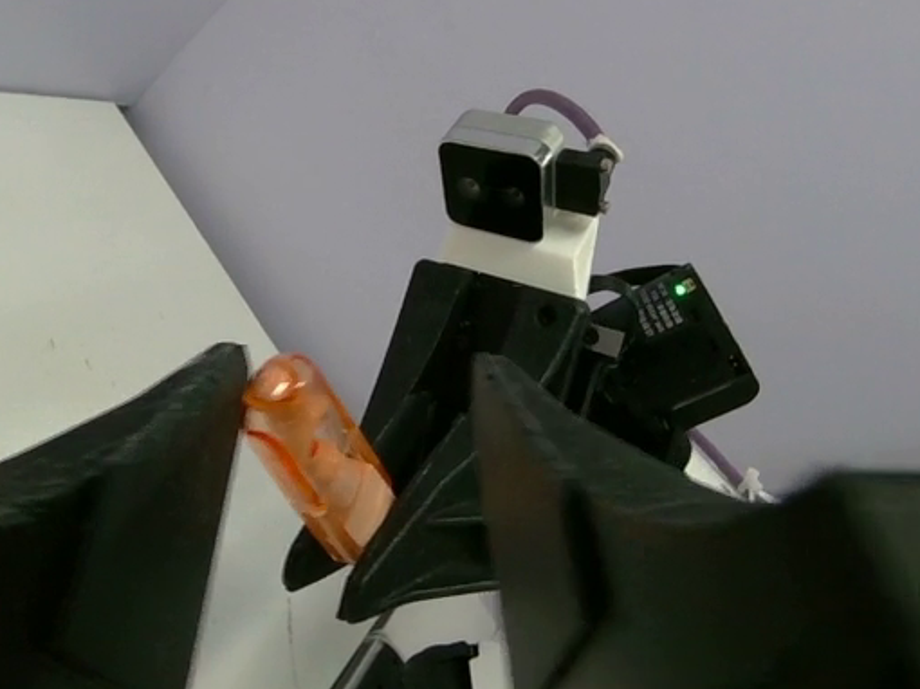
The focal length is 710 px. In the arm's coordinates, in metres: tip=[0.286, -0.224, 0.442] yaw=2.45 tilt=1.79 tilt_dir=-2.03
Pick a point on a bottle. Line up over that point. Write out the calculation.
Bottle: at (302, 431)
Going straight down, the gripper lands at: (308, 401)
Offset right in the image ≈ 0.003 m
Offset up in the image ≈ -0.002 m
Image right, in the arm's axes = (cos(yaw), sin(yaw)) = (cos(2.45), sin(2.45)) = (-0.770, 0.638)
Image up, in the arm's axes = (-sin(yaw), cos(yaw)) = (-0.638, -0.770)
Move = offset right * image right + offset up * image up = 0.003 * (-0.770, 0.638) + (-0.002) * (-0.638, -0.770) = (-0.001, 0.003) m
Target = tip + move = (0.286, -0.224) + (-0.001, 0.003) = (0.285, -0.221) m
Length of the move = sqrt((-0.001)^2 + 0.003^2) = 0.003 m
Lined up before the move (within 0.02 m)? 0.003 < 0.02, so yes
